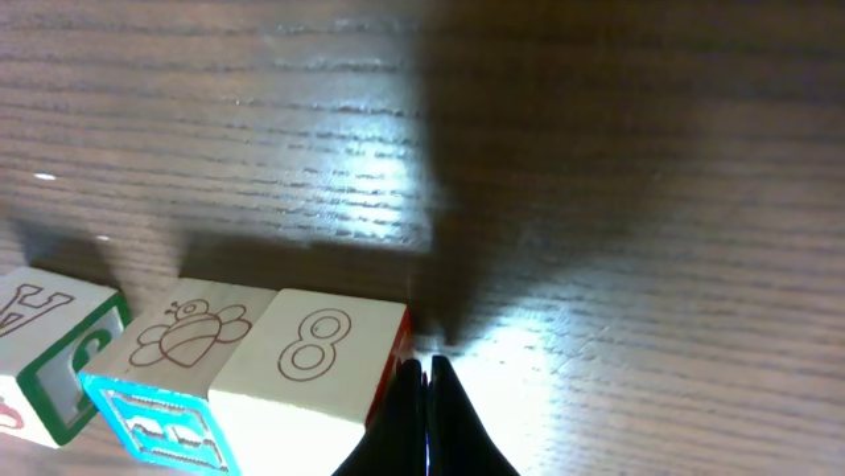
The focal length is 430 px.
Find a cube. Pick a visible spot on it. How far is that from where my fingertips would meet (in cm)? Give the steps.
Where the fingertips would meet: pixel (417, 394), depth ≈ 9.5 cm
Cube: pixel (62, 312), depth ≈ 10.5 cm
Forward = object depth - fingertip depth = 10.5 - 9.5 = 1.0 cm
Right of the fingertips ≈ -8.8 cm
Down from the fingertips ≈ -1.6 cm
Distance = √(forward² + right² + down²) = √(1.0² + (-8.8)² + (-1.6)²) = 9.0 cm
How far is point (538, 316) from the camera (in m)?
0.09
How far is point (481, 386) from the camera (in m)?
0.10
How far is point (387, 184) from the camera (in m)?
0.08
